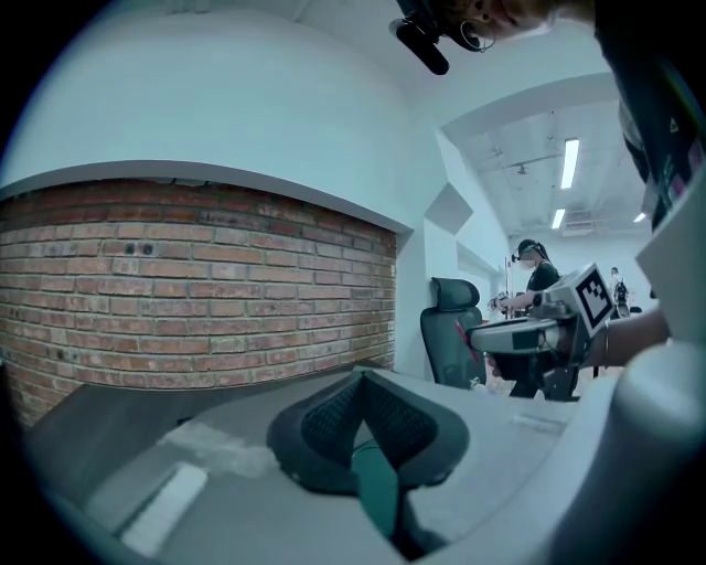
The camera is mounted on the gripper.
Which of these is closer to the viewer: point (393, 233) or point (303, 223)?
Answer:
point (303, 223)
So how far away from us is point (280, 195) in this picture (mm)? No need to be exact. Number only.
Answer:
543
In this photo, does point (442, 221) lie less than 2000 millimeters from the point the shot was taken from?
Answer:
yes
Answer this for the image: point (371, 147) closer to the camera than point (225, 220)?
Answer:
no
